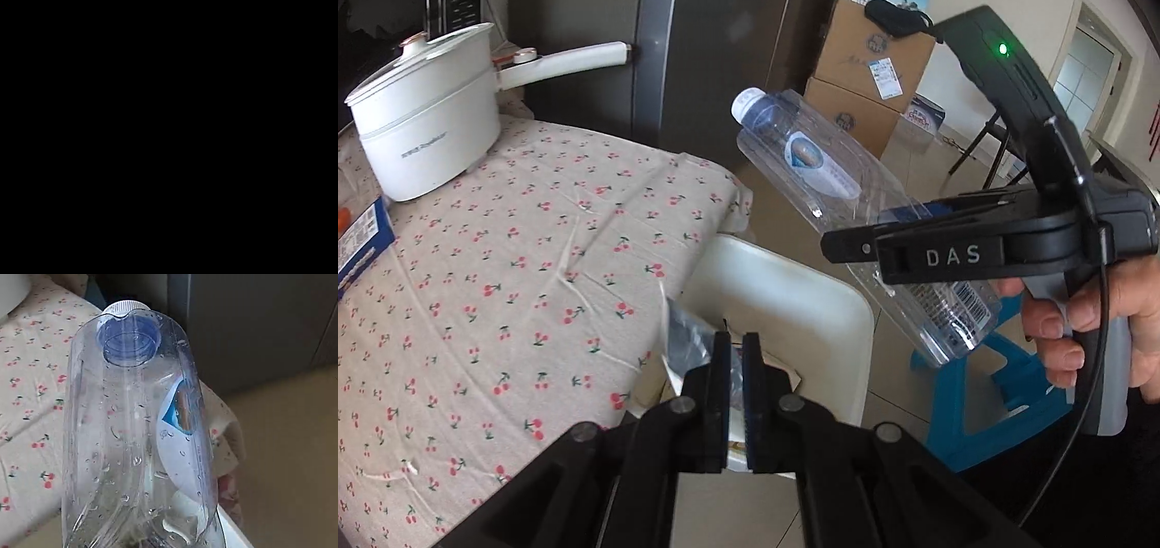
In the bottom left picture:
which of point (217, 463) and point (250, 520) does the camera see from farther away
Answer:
Of point (217, 463) and point (250, 520), the one with the larger depth is point (250, 520).
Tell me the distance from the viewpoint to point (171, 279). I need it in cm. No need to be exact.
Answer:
The distance from the camera to point (171, 279) is 45 cm.
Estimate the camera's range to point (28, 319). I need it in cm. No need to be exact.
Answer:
The camera depth at point (28, 319) is 39 cm.
